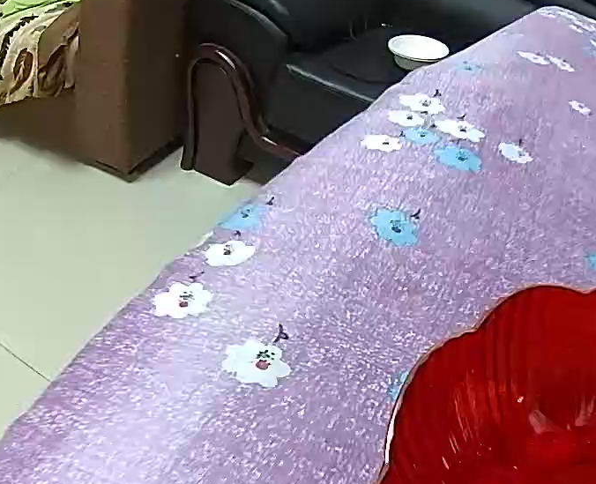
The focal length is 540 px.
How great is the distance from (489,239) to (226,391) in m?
0.141

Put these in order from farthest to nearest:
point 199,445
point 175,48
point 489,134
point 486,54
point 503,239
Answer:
point 175,48
point 486,54
point 489,134
point 503,239
point 199,445

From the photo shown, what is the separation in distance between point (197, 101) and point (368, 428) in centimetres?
131.4

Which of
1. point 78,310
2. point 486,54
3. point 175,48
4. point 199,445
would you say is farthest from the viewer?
point 175,48

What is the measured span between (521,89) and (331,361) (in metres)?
0.284

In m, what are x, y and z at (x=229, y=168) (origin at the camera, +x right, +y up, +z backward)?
(-0.184, 0.196, -1.424)

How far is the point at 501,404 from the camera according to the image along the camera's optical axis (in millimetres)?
146

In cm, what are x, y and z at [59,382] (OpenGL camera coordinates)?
(-8.4, -4.2, -17.0)

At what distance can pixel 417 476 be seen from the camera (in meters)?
0.115

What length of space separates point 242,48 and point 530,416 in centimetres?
119.0

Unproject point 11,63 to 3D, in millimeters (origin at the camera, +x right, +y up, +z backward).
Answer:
(-810, 529, -1306)

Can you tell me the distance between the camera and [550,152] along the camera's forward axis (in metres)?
0.307

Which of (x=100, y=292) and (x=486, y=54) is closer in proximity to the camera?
(x=486, y=54)

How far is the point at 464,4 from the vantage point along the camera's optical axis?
4.244 ft

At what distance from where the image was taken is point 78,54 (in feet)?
4.002

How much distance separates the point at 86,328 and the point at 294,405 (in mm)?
1033

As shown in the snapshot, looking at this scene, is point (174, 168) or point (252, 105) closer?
point (252, 105)

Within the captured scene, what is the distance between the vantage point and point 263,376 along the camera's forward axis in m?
0.170

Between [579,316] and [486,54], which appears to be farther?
[486,54]

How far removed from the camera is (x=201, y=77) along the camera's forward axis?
4.307 feet

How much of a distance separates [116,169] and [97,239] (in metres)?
0.233

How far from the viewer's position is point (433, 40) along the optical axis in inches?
48.08

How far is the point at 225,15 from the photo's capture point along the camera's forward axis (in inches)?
46.63
